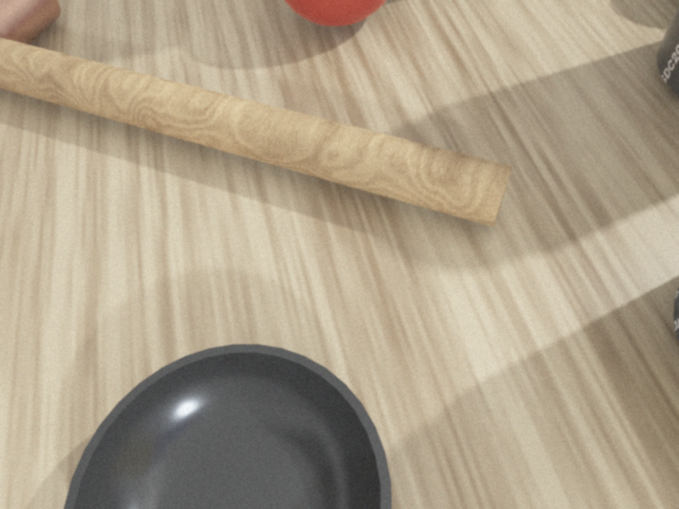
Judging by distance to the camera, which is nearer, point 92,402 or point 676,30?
point 92,402

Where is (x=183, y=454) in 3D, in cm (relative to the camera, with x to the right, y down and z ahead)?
(-5.0, 6.5, 18.1)

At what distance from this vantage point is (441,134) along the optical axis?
0.259 meters

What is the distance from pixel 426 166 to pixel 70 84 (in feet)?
0.563

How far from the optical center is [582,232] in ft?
0.734

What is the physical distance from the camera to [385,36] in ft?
0.989

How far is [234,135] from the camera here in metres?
0.239

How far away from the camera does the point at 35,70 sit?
266mm

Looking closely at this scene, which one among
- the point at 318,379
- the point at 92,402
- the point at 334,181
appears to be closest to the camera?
the point at 318,379

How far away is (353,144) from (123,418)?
130mm

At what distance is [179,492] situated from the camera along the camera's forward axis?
175mm

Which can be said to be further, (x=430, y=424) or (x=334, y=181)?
(x=334, y=181)

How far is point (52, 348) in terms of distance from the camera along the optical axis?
0.210 meters

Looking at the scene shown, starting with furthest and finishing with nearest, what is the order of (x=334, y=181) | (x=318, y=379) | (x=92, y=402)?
(x=334, y=181)
(x=92, y=402)
(x=318, y=379)

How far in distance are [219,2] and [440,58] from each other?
0.137 metres

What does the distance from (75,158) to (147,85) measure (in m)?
0.051

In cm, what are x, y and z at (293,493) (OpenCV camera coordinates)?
(-1.4, 7.4, 17.3)

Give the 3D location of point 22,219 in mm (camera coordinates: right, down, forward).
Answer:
(-140, -15, 246)

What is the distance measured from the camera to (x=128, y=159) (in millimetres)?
263

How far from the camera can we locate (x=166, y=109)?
247 mm

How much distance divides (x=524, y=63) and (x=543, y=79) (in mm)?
15

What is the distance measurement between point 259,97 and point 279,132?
0.058 metres
